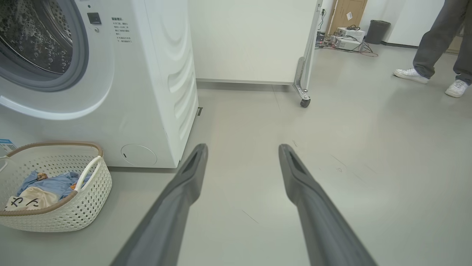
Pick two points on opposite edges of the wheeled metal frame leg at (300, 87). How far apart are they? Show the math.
True size ≈ 26.8 cm
Endpoints: (297, 62), (303, 107)
Apparent size = sqrt((303 - 297)^2 + (107 - 62)^2) = 45 px
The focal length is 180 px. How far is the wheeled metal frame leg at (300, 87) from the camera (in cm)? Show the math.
Distance = focal length * true size / apparent size = 180 * 26.8 / 45 = 107.2 cm
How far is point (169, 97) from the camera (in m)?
0.539
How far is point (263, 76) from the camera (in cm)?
109.4
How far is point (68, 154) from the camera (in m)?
0.556
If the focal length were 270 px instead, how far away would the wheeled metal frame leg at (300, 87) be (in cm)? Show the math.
Distance = focal length * true size / apparent size = 270 * 26.8 / 45 = 160.8 cm
